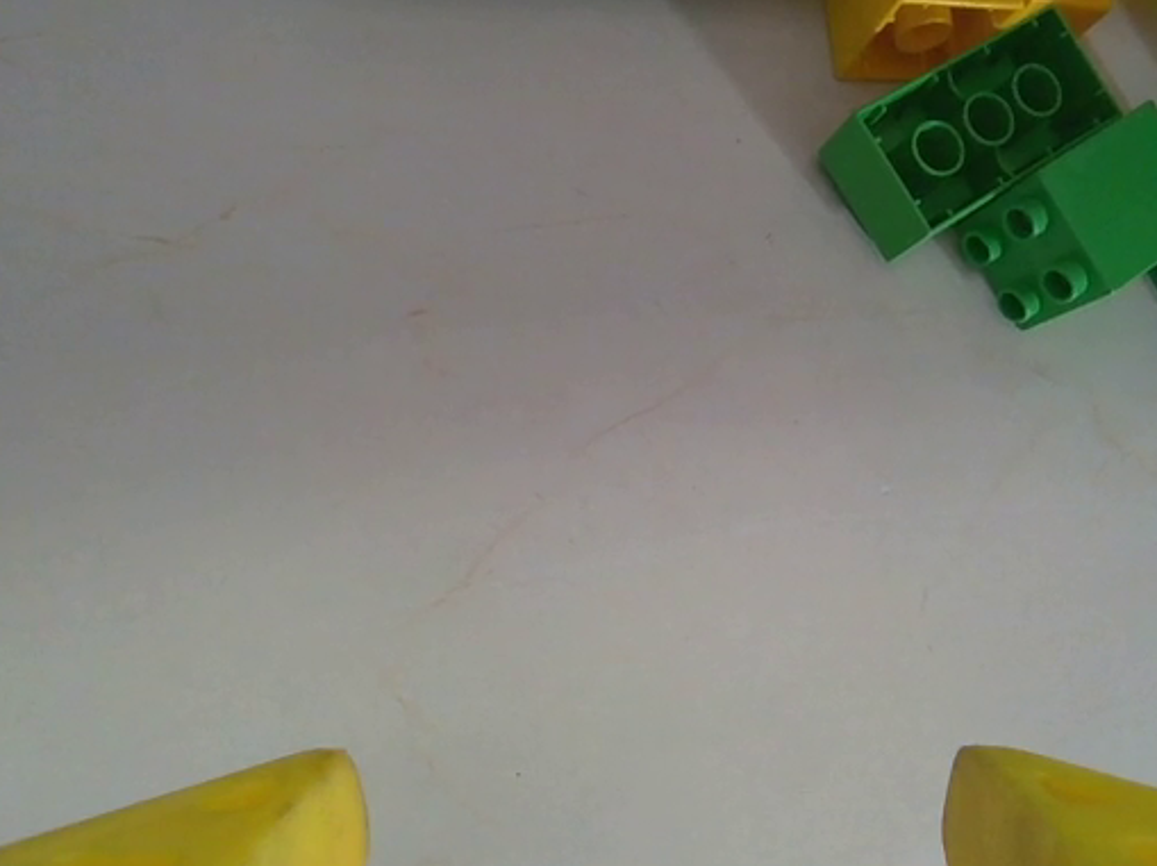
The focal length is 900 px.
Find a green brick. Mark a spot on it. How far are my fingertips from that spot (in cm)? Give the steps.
Where the fingertips would meet: at (654, 794), depth: about 9.4 cm
Green brick: at (924, 155), depth: about 20.0 cm
Ahead = object depth - fingertip depth = 20.0 - 9.4 = 10.6 cm
Right of the fingertips: about 6.2 cm
Down from the fingertips: about -10.4 cm
Total distance = sqrt(ahead^2 + right^2 + down^2) = sqrt(10.6^2 + 6.2^2 + (-10.4)^2) = 16.1 cm
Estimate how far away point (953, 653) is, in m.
0.20
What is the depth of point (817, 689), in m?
0.20
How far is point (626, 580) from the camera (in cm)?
19.0
